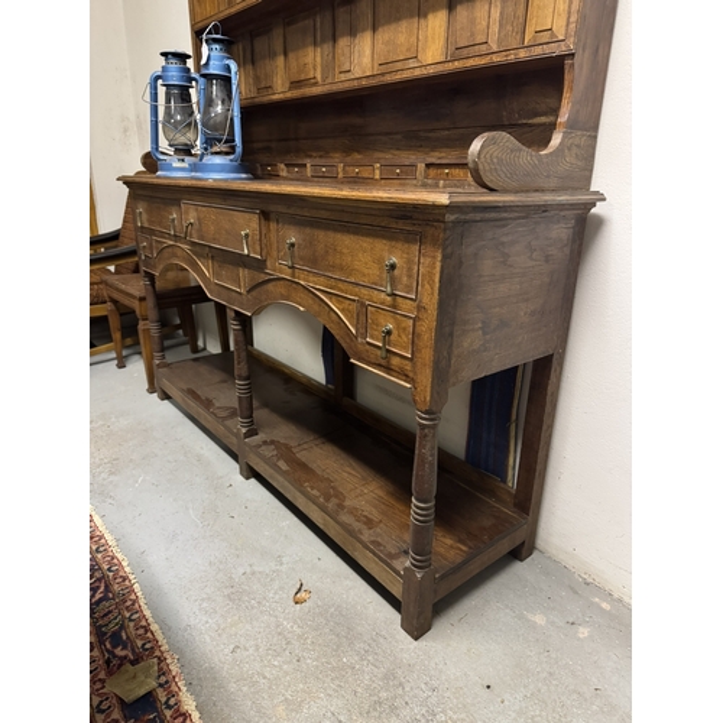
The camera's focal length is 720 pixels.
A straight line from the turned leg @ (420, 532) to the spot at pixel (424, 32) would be 1.12m long.
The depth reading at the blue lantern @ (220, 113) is 2.05m.
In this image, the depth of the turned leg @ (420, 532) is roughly 1.50m.
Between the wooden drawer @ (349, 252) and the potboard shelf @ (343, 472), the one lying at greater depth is the potboard shelf.
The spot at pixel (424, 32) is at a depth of 1.63m.
